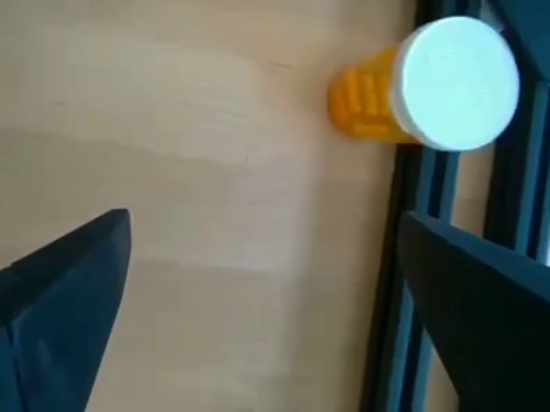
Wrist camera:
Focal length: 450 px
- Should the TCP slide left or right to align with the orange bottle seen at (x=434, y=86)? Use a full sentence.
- In the photo, the orange bottle seen at (x=434, y=86) is found to the right of the gripper.
